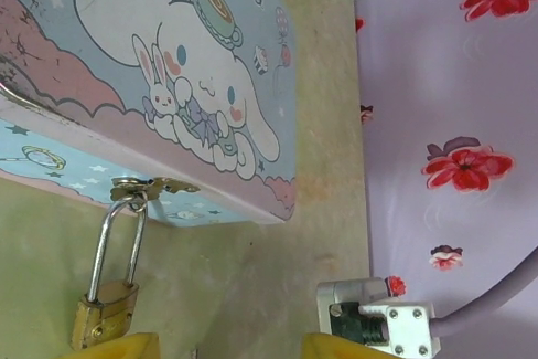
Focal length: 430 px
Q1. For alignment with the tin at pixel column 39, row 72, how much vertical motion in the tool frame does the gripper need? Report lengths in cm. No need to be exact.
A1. 5 up

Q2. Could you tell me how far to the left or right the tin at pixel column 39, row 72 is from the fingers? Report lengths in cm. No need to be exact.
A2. 5 left

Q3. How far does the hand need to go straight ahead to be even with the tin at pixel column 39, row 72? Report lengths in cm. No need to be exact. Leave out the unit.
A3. 4

